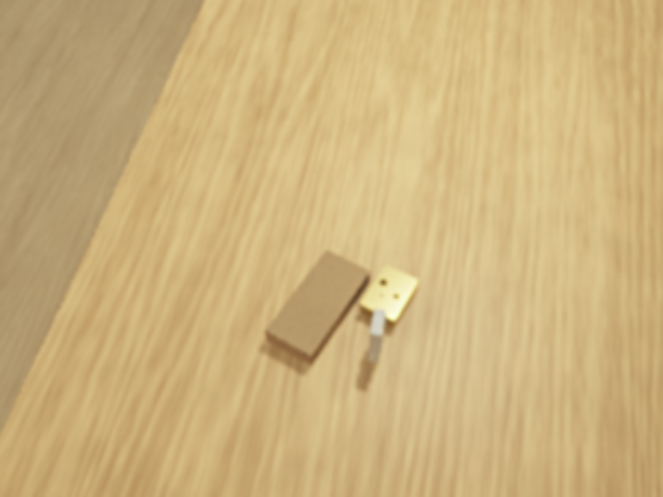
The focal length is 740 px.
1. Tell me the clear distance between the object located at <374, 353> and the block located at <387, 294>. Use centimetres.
1.6
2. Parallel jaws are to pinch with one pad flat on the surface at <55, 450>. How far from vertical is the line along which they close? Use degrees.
0
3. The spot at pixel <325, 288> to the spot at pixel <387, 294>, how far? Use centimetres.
7.8
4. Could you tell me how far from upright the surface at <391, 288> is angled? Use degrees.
87
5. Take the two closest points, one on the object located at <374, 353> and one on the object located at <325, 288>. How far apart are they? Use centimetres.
4.2
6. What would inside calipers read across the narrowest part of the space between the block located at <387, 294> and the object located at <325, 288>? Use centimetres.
1.0
